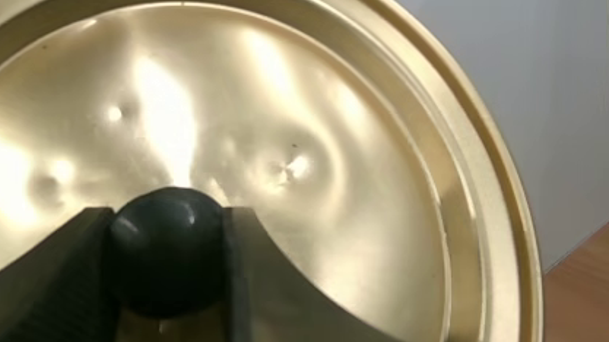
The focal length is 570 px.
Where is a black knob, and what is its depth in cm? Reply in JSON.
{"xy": [164, 247], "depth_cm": 11.5}
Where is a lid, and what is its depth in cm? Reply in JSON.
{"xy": [121, 65], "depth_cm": 15.1}
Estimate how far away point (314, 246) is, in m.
0.14
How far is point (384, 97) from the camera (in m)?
0.15
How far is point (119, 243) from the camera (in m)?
0.12
